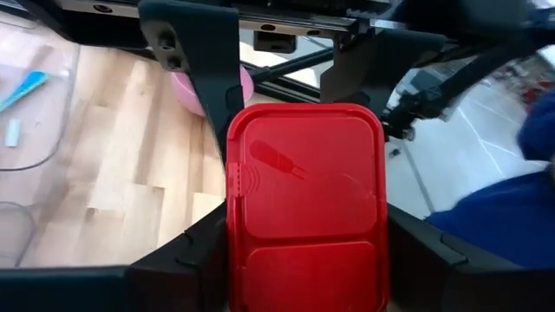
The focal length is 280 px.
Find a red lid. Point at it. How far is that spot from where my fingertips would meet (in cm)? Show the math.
Where the fingertips would meet: pixel (306, 207), depth ~ 11.0 cm
Red lid: pixel (307, 206), depth ~ 7.9 cm
Ahead = object depth - fingertip depth = 7.9 - 11.0 = -3.1 cm
Right of the fingertips ~ -0.2 cm
Down from the fingertips ~ -0.6 cm
Straight-line distance = sqrt(ahead**2 + right**2 + down**2) = sqrt((-3.1)**2 + (-0.2)**2 + (-0.6)**2) = 3.2 cm
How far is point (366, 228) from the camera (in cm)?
8.0
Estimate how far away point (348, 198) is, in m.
0.080
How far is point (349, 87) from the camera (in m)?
0.121
